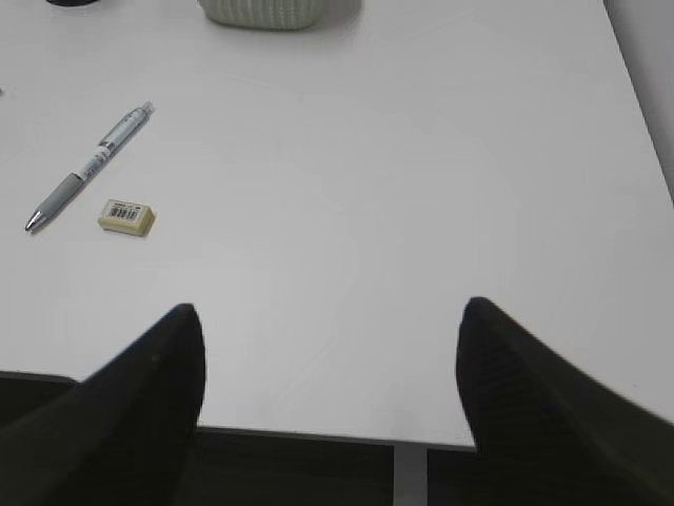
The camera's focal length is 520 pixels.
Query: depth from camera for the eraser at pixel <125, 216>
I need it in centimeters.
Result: 38.1 centimeters.
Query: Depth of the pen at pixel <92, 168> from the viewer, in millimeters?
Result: 411 millimeters.
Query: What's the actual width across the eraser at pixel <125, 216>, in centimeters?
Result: 2.3 centimeters.
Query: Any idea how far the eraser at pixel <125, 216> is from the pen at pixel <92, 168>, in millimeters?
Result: 63 millimeters.
